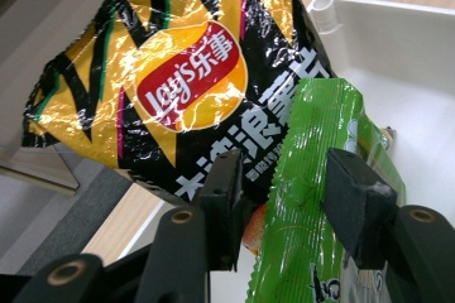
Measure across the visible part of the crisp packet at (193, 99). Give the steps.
True size ≈ 12.9 cm
Edge pixels: (30, 96), (289, 101)
Size in pixels = √((289 - 30)² + (101 - 96)²) = 259 px
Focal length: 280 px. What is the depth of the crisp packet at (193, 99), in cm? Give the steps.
Depth = focal length · true size / size in pixels = 280 · 12.9 / 259 = 13.9 cm
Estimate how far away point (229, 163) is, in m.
0.091
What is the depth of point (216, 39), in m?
0.140
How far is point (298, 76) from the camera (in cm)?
14.3
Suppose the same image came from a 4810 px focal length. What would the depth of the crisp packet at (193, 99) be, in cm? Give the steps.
Depth = focal length · true size / size in pixels = 4810 · 12.9 / 259 = 239.6 cm
